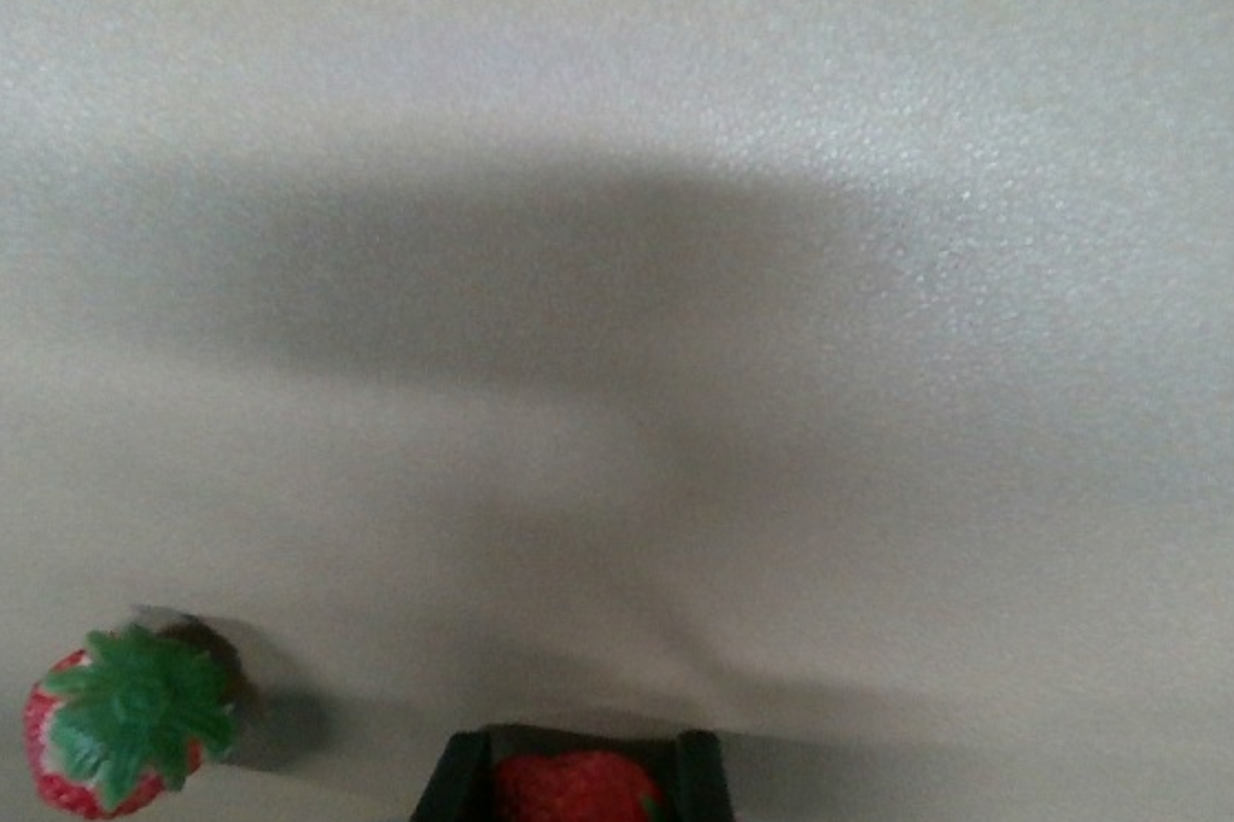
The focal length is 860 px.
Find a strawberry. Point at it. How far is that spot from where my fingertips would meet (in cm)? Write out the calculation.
Where the fingertips would meet: at (561, 776), depth ≈ 16.4 cm
Strawberry: at (124, 717), depth ≈ 14.9 cm
Forward = object depth − fingertip depth = 14.9 − 16.4 = -1.5 cm
Right of the fingertips ≈ -7.6 cm
Down from the fingertips ≈ -1.5 cm
Total distance = √(forward² + right² + down²) = √((-1.5)² + (-7.6)² + (-1.5)²) = 7.9 cm
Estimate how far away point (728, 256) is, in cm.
13.3
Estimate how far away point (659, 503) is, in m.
0.145
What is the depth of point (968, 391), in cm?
13.5
